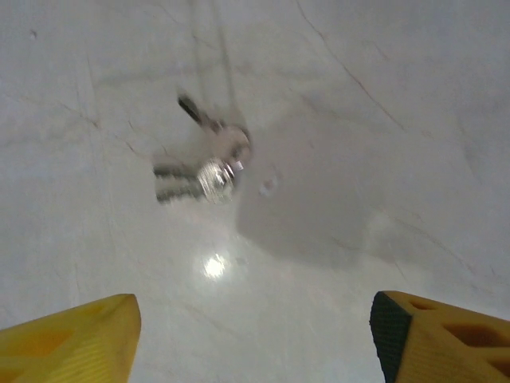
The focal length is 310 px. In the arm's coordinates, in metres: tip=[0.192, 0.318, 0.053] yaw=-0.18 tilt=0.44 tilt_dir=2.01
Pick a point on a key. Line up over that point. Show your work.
Key: pixel (213, 175)
Spot straight below the gripper: (281, 264)
Error right in the image ≈ -0.029 m
Error up in the image ≈ 0.038 m
Image right, in the arm's axes = (cos(yaw), sin(yaw)) = (cos(-0.18), sin(-0.18)) = (0.984, -0.179)
Image up, in the arm's axes = (-sin(yaw), cos(yaw)) = (0.179, 0.984)
Move = error right × image right + error up × image up = -0.029 × (0.984, -0.179) + 0.038 × (0.179, 0.984) = (-0.022, 0.043) m
Target = tip + move = (0.192, 0.318) + (-0.022, 0.043) = (0.170, 0.361) m
Distance to move = √((-0.022)² + 0.043²) = 0.048 m
Lined up before the move (within 0.02 m)? 0.048 ≥ 0.02, so no
